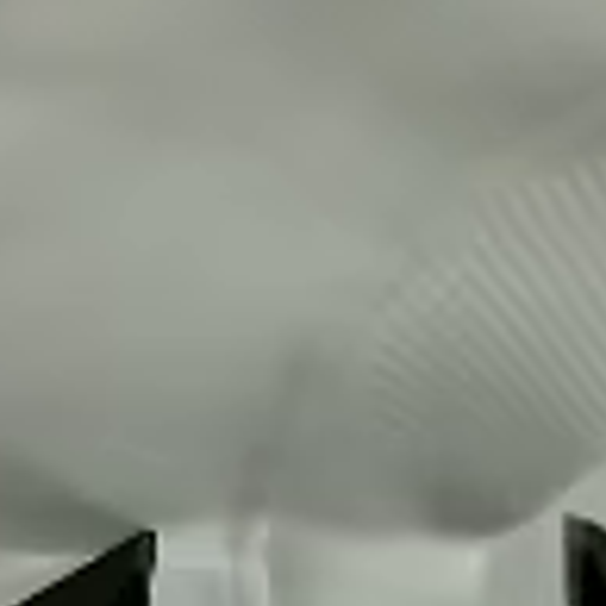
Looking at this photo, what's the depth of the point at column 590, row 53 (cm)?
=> 20 cm
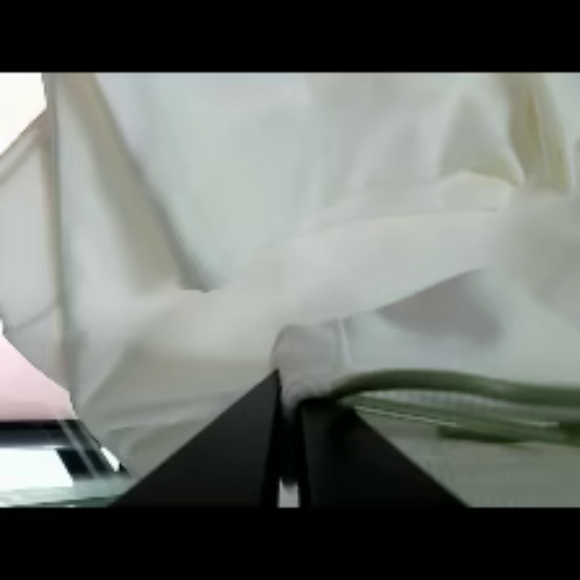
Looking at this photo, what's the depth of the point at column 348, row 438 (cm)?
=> 13 cm
